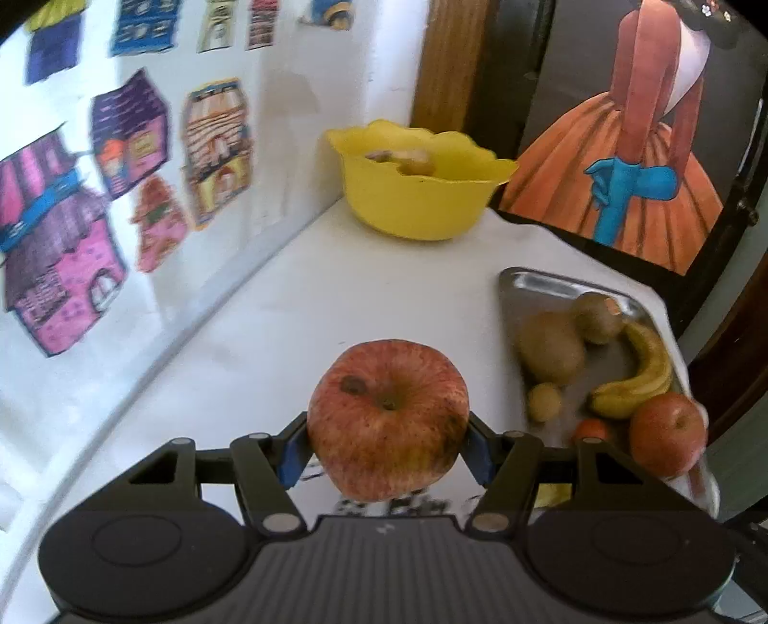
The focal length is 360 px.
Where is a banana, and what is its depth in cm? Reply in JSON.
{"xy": [639, 379], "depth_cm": 24.7}
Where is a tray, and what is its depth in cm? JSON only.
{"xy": [523, 283], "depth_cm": 36.1}
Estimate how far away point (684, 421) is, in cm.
18.7
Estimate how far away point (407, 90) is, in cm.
40.9
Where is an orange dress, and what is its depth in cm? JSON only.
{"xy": [580, 152], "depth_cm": 58.2}
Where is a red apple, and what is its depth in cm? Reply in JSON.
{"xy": [388, 420], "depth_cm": 11.0}
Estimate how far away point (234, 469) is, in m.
0.079
